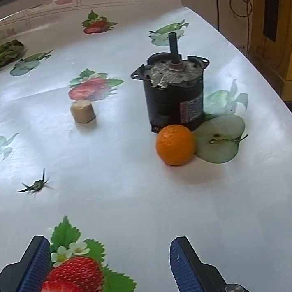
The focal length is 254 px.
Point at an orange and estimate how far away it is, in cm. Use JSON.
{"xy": [175, 145], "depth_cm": 20.2}
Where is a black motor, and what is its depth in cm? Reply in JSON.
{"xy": [174, 94], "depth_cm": 20.5}
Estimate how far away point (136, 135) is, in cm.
24.8
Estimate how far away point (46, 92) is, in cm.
34.4
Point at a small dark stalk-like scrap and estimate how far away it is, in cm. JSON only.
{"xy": [36, 186], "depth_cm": 23.1}
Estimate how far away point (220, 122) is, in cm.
22.8
